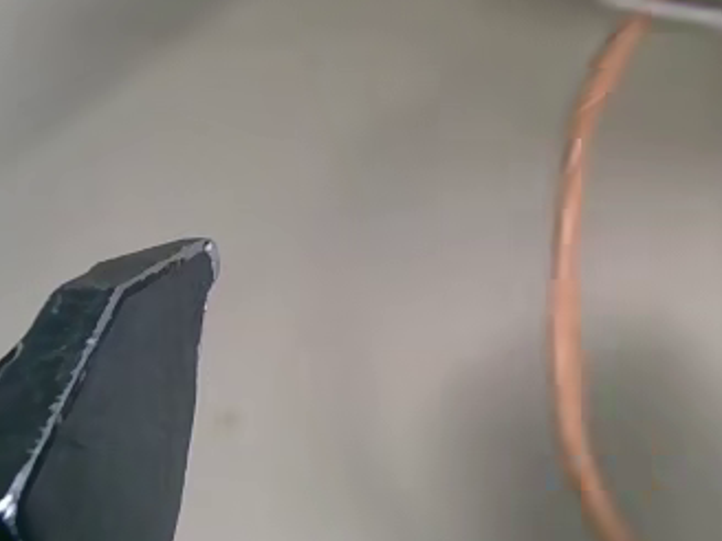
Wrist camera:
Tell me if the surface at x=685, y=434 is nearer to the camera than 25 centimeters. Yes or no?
yes
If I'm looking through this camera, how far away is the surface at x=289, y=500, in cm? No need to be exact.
approx. 12 centimeters
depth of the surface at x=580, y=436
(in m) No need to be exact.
approx. 0.11 meters
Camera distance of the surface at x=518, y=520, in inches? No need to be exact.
approx. 4 inches
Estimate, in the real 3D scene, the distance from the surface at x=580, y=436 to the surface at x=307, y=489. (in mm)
approx. 39 millimeters
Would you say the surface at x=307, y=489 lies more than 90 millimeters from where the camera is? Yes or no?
yes
